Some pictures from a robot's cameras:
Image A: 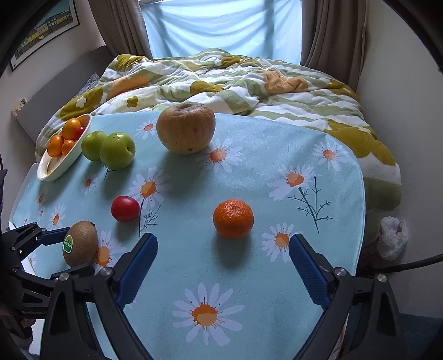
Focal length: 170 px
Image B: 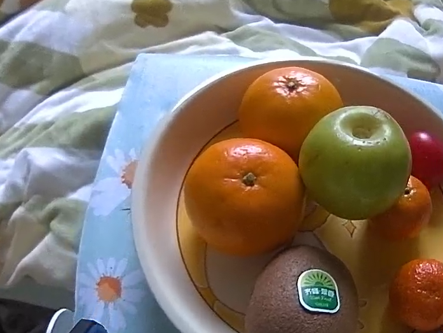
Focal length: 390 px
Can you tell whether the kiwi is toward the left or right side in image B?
right
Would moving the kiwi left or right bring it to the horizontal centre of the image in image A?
right
